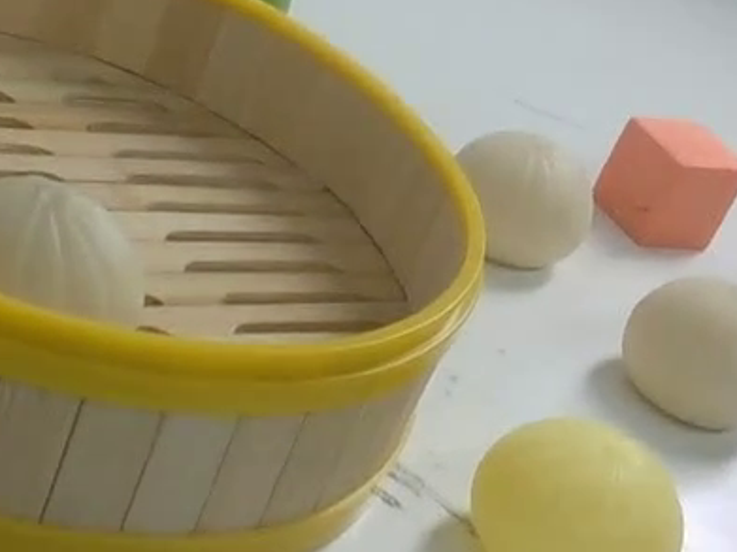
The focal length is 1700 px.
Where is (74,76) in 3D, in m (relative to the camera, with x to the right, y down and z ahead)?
(-0.090, -0.061, 0.520)

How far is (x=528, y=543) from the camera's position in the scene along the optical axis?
0.422 m

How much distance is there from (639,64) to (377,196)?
0.355 metres

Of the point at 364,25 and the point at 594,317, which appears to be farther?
the point at 364,25

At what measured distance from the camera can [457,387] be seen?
0.509 m

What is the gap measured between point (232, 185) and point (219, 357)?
0.157 meters

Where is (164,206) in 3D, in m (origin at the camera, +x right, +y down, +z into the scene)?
(-0.057, -0.020, 0.477)

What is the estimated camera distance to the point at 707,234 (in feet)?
2.137

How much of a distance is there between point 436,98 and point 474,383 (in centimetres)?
20.7

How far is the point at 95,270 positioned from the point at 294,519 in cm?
7.6

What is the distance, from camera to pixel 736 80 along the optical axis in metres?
0.853

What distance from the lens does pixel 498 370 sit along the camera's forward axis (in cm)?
52.6

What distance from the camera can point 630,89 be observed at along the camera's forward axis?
2.585 ft

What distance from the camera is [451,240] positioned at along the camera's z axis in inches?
17.86

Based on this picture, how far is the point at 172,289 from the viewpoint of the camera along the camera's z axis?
0.435m

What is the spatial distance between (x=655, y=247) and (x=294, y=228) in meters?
0.197

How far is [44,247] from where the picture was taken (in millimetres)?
372

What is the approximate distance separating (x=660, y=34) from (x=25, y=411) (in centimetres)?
58.8

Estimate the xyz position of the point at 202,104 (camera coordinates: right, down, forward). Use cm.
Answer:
(-5.2, -5.4, 53.7)
